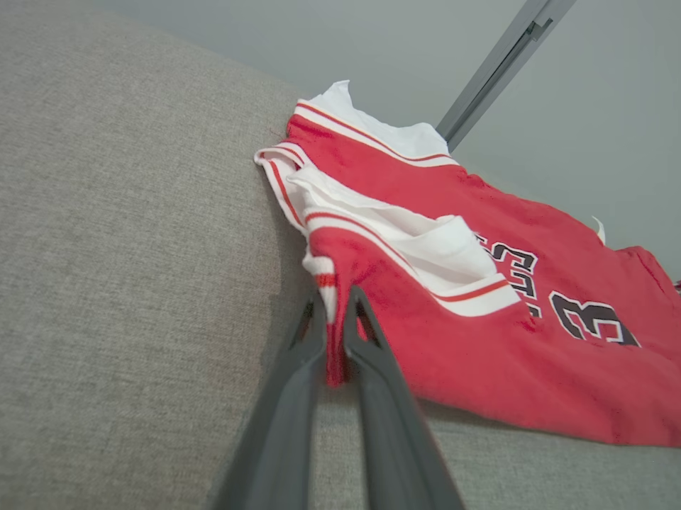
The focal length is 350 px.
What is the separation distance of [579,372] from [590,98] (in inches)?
25.58

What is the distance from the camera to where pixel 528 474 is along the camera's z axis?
0.16 meters

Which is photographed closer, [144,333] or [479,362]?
[144,333]

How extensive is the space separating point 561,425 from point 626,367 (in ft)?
0.27

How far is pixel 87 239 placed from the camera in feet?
0.47

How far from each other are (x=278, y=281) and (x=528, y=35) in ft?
2.08

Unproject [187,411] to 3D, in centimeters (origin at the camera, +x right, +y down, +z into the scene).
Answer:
(-5.4, 5.5, 12.0)

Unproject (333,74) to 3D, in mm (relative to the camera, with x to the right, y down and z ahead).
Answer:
(-13, -308, 602)

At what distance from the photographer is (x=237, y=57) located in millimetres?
581

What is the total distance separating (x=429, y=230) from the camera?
19.9 centimetres

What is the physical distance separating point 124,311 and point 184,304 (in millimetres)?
21

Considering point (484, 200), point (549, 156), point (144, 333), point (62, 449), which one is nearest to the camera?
point (62, 449)

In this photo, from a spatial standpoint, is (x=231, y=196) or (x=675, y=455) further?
(x=675, y=455)

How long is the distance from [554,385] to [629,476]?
0.07 metres

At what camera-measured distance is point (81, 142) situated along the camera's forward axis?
17.5 cm

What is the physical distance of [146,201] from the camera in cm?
16.7

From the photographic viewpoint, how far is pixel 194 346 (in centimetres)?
13.4

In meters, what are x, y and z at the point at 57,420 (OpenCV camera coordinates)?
(-0.089, 0.052, 0.104)

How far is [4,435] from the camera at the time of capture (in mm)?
97

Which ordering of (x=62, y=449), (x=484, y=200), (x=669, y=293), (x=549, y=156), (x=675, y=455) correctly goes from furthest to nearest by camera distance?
(x=549, y=156) > (x=669, y=293) > (x=484, y=200) > (x=675, y=455) > (x=62, y=449)

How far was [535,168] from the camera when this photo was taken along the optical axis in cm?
74.6

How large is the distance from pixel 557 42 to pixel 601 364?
1.916 ft
